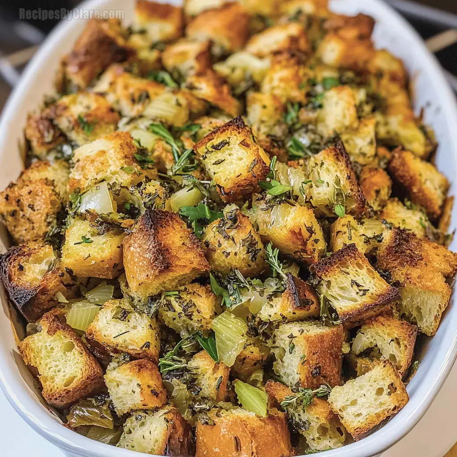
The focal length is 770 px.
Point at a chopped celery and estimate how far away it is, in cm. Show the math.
Pixel: (229, 337)
Edge pixels: (227, 311), (230, 366)
Span in the image = sqrt((230 - 227)^2 + (366 - 311)^2) = 55 px
Real span: about 2.1 cm
Depth = focal length * real span / span in the image = 770 * 2.1 / 55 = 29.4 cm
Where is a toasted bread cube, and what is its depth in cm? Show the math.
Pixel: (60, 362)
Edge pixels: (39, 322), (81, 397)
Span in the image = sqrt((81 - 39)^2 + (397 - 322)^2) = 86 px
Real span: about 3.2 cm
Depth = focal length * real span / span in the image = 770 * 3.2 / 86 = 28.7 cm
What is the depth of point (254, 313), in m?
0.296
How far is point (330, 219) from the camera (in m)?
0.316
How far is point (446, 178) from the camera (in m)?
0.360
